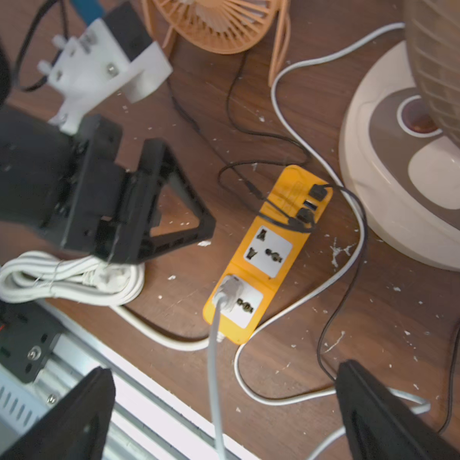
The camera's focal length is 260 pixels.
the orange-yellow power strip lateral side: right
the beige desk fan at [223, 26] left-right offset: right by 8 mm
tool tip to the beige desk fan at [223, 26] along axis: 244 mm
fingertips to the orange-yellow power strip along approach axis: 137 mm
up-down alignment to the beige desk fan at [223, 26], tool frame: up by 143 mm
